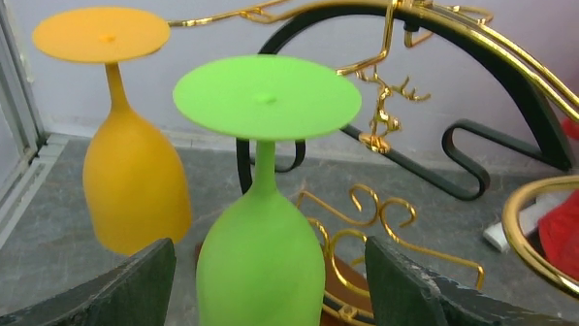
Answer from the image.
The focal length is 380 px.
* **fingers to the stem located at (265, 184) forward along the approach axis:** 0.036 meters.
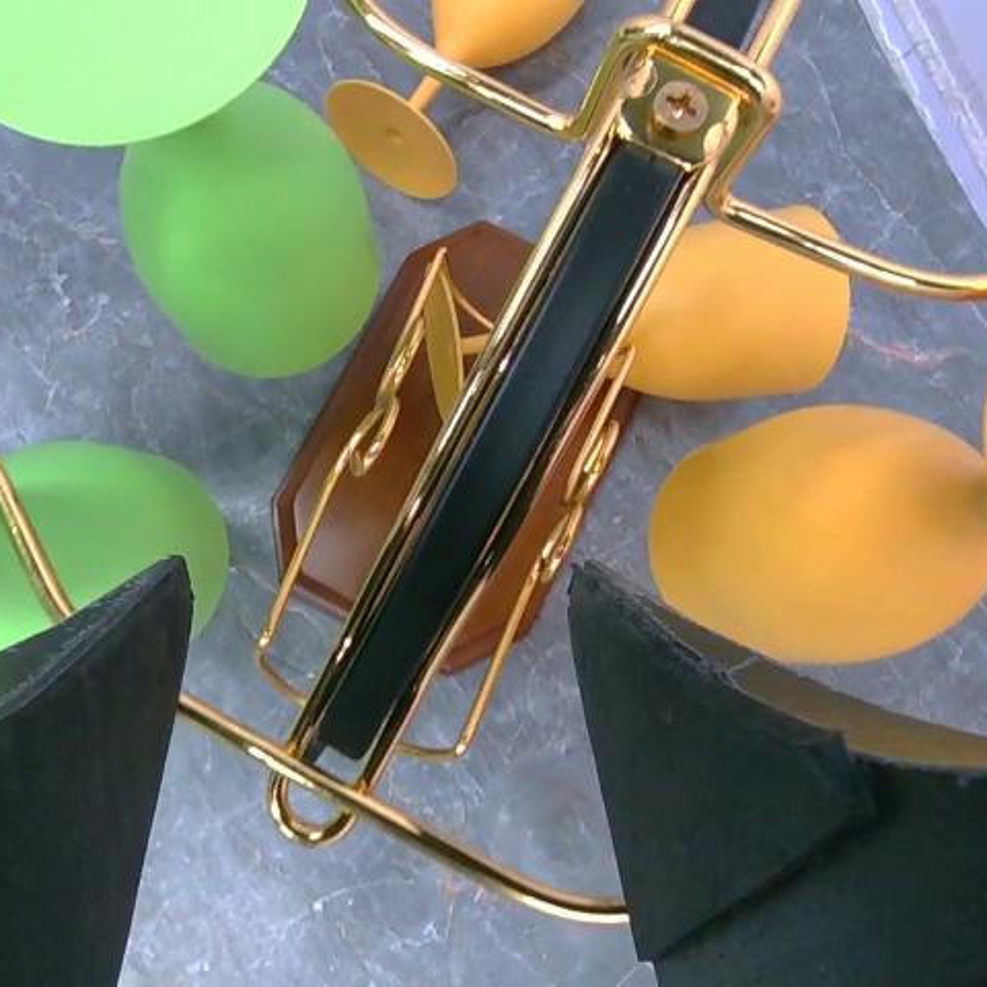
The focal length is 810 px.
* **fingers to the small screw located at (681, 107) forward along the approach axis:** 0.033 meters.
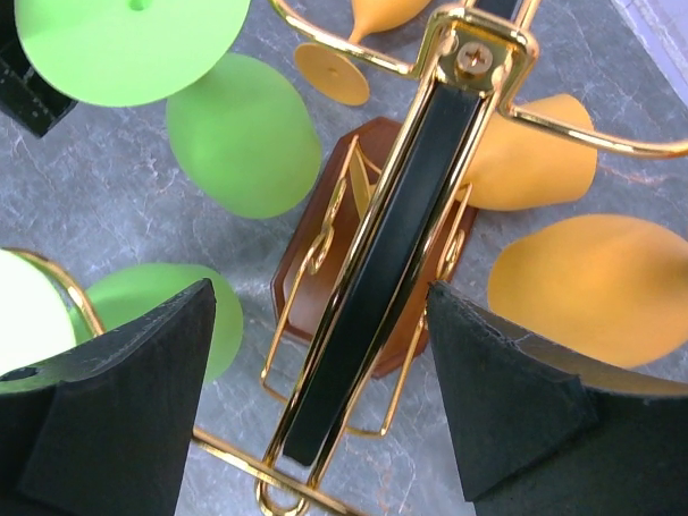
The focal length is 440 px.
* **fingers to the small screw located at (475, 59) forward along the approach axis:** 0.014 meters.
